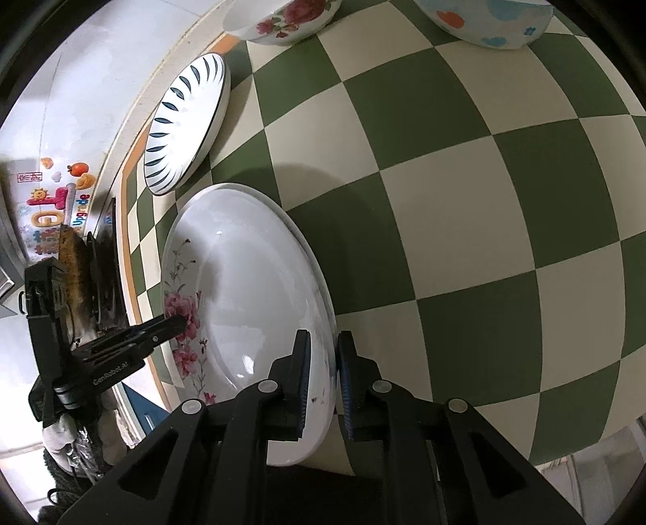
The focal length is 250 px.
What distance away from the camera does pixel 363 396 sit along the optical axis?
0.072 m

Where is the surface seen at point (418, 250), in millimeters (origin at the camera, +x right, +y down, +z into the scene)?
(56, -14, 137)

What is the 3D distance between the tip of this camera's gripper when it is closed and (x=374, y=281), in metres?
0.051

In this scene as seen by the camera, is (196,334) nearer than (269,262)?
No

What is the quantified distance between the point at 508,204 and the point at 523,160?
31 millimetres

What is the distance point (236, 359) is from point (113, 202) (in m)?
0.553

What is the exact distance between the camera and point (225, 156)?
20.7cm

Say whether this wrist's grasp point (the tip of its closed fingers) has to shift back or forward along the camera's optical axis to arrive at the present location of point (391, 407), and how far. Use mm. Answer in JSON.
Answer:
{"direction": "back", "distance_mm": 64}

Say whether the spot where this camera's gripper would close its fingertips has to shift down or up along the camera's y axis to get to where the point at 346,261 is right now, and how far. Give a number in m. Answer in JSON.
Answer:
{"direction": "up", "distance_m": 0.044}

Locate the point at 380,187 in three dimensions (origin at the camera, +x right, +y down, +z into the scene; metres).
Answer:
(0.035, -0.052, 0.144)

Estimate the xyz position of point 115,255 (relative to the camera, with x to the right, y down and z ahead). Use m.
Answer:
(-0.478, -0.043, 0.431)

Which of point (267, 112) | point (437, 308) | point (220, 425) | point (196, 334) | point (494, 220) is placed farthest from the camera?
point (196, 334)

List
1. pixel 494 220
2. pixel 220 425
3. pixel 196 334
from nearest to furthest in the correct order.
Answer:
1. pixel 220 425
2. pixel 494 220
3. pixel 196 334

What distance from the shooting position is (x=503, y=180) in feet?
0.349

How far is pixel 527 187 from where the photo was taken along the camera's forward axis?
9.9cm

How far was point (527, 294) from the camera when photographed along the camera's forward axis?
0.106 metres

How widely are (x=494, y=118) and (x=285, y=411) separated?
18.0 cm

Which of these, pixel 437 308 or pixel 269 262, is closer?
pixel 437 308

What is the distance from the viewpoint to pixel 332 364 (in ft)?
0.343

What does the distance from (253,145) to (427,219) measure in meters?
0.154

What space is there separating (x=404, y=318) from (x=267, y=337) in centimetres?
9.2

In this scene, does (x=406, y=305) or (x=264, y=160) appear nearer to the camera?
(x=406, y=305)

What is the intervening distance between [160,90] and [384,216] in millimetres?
434

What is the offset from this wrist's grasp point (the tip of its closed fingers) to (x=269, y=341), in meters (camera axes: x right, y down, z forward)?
(-0.037, 0.010, 0.037)

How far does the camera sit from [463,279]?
0.126 meters

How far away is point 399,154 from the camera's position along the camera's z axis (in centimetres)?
13.5

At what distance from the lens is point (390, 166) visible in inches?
5.46
